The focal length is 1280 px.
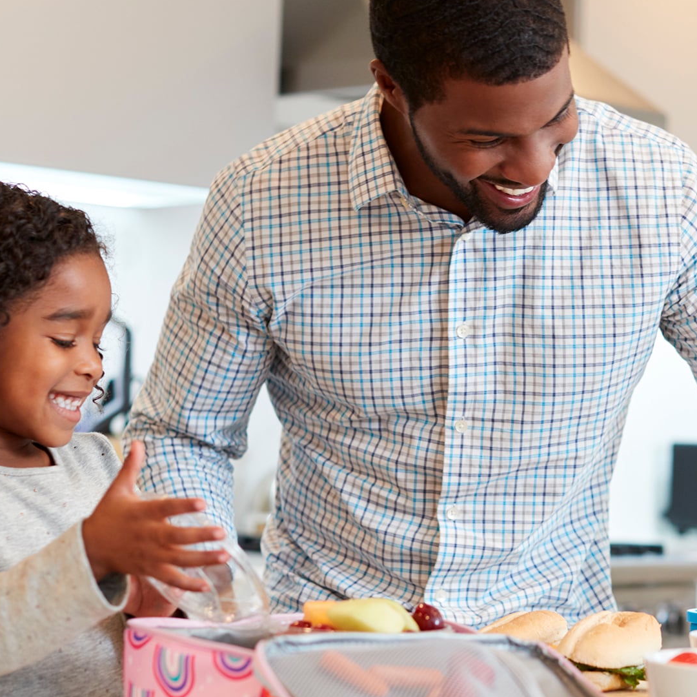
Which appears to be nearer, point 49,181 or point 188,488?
point 188,488

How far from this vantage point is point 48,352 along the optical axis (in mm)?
1086

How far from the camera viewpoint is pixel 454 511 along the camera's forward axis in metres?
1.32

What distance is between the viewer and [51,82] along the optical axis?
222 centimetres

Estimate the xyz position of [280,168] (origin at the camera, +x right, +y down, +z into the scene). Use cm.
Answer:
(-7, -19, 137)

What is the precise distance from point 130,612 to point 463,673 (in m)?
0.41

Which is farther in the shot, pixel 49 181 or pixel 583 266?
pixel 49 181

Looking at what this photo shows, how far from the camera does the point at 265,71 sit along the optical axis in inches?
99.6

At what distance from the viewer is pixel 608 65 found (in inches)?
119

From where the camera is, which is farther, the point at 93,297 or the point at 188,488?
the point at 188,488

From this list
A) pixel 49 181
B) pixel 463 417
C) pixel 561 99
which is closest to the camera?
pixel 561 99

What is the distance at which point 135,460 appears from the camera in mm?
839

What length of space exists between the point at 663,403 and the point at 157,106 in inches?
89.7

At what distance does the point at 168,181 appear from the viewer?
7.80ft

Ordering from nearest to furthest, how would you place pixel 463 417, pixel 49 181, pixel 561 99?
pixel 561 99 < pixel 463 417 < pixel 49 181

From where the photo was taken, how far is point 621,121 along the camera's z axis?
1.39 meters

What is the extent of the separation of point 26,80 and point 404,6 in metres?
1.19

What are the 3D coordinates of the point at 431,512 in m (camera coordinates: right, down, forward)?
(0.09, 0.17, 1.34)

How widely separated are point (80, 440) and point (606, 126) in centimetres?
64

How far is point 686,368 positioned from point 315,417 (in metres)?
2.96

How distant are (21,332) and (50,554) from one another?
296 millimetres

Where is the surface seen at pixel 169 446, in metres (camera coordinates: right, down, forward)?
(-0.20, 0.11, 1.41)

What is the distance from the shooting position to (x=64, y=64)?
223cm
